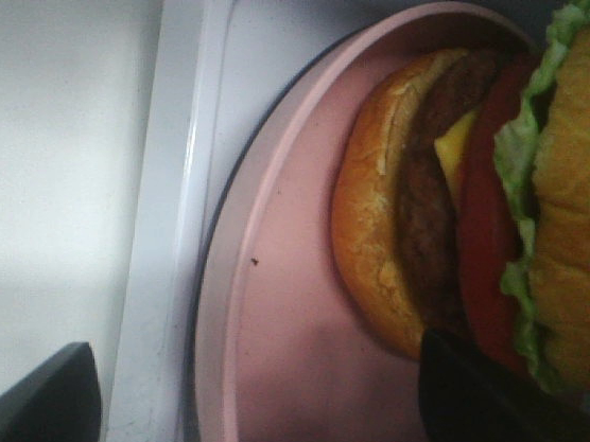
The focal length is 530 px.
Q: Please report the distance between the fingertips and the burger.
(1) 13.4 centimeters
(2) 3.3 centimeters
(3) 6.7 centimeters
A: 3
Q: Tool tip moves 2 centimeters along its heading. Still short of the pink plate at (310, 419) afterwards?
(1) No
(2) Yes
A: 2
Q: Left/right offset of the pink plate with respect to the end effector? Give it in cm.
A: 2.0 centimeters to the right.
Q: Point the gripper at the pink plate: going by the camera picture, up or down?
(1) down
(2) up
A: 1
